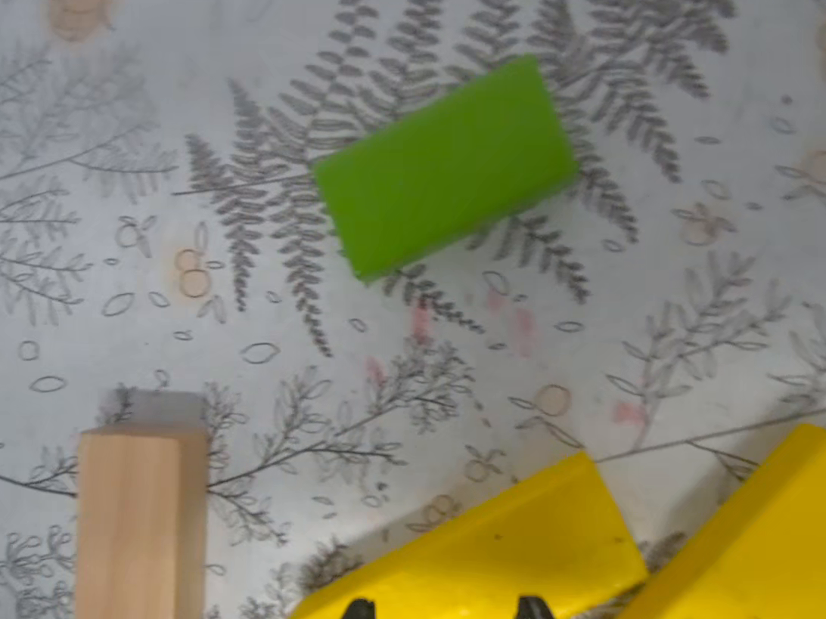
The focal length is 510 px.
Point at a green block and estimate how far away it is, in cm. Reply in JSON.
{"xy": [474, 158], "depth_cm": 12.6}
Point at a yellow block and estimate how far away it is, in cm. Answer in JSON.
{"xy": [817, 527], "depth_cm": 12.0}
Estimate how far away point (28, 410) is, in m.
0.15
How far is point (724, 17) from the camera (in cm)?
13.4
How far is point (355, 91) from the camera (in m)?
0.14
